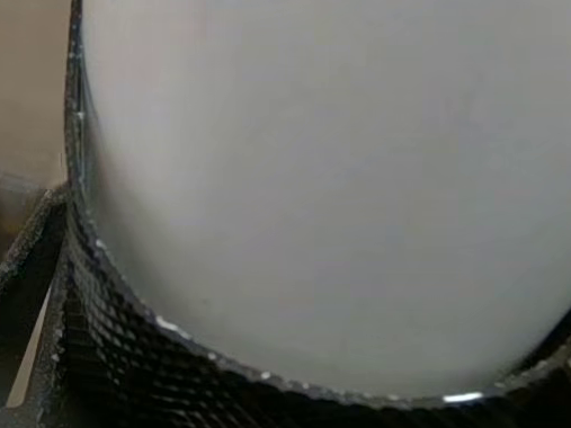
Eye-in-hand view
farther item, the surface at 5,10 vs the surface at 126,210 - The surface at 5,10.
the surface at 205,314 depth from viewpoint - 6.4 centimetres.
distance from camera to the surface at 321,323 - 6.2 centimetres.
